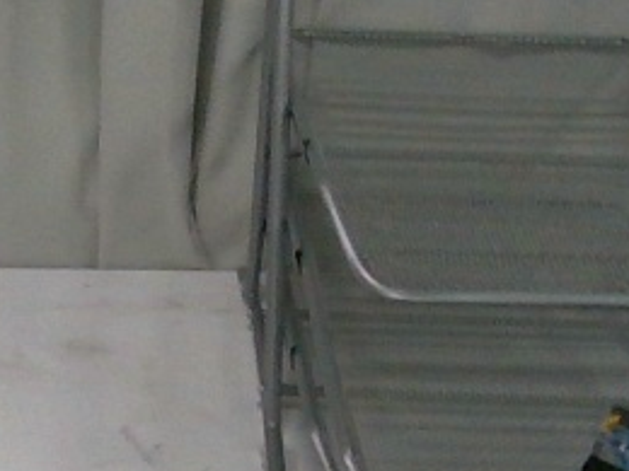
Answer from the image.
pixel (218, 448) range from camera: 0.55 m.
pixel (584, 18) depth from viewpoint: 0.69 m.
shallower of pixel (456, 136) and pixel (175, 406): Pixel (175, 406).
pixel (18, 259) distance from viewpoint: 0.73 m.
